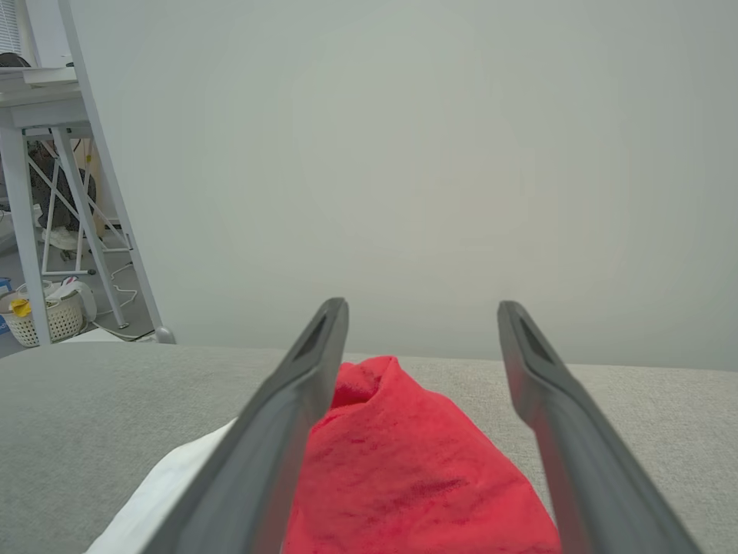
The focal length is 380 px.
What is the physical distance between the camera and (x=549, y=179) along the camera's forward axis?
47.3 cm

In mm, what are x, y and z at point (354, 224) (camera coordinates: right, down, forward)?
(-22, -82, 595)

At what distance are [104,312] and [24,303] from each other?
276 millimetres

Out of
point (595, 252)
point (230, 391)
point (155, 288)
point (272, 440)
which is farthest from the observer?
point (155, 288)

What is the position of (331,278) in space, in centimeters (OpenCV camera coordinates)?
(-6.1, 0.2, 64.4)

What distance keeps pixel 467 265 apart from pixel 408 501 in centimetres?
41.3

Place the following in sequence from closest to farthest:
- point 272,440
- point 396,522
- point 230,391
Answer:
1. point 272,440
2. point 396,522
3. point 230,391

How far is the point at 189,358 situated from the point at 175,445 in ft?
0.525

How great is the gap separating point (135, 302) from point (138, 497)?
1.463m

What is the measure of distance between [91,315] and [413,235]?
4.339 feet

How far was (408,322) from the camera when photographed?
62.7cm

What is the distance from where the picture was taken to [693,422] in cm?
29.7

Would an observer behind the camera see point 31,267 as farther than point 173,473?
Yes

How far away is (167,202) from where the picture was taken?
27.69 inches

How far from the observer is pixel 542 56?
426 millimetres

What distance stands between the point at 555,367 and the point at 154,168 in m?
0.759

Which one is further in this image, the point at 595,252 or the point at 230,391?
the point at 595,252

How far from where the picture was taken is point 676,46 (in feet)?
1.232

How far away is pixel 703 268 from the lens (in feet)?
1.469

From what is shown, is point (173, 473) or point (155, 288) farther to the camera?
point (155, 288)

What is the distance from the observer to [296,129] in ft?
1.865

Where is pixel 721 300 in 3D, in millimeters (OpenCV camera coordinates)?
(476, 32, 455)

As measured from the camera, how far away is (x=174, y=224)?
71.5cm
